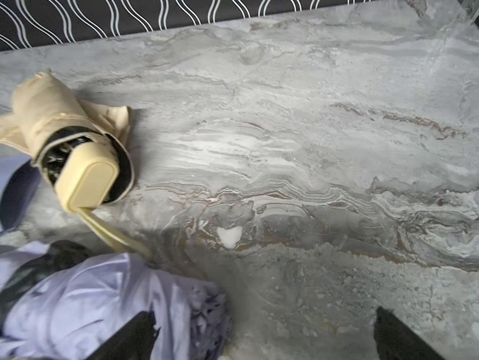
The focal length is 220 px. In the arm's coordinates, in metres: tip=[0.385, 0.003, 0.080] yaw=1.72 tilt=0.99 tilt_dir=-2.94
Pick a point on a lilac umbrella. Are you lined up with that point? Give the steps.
Lilac umbrella: at (93, 299)
Where the gripper would land if it went straight down: (274, 329)
Gap right in the picture ≈ -0.101 m
Gap up in the picture ≈ 0.011 m
Picture right, in the arm's axes = (cos(yaw), sin(yaw)) = (cos(1.72), sin(1.72)) = (-0.149, 0.989)
Picture up, in the arm's axes = (-sin(yaw), cos(yaw)) = (-0.989, -0.149)
Move = gap right × picture right + gap up × picture up = -0.101 × (-0.149, 0.989) + 0.011 × (-0.989, -0.149) = (0.004, -0.102) m
New position = tip + move = (0.385, 0.003) + (0.004, -0.102) = (0.389, -0.099) m
Length of the move = √(0.004² + (-0.102)²) = 0.102 m
Lined up (within 0.02 m)? 0.102 ≥ 0.02, so no
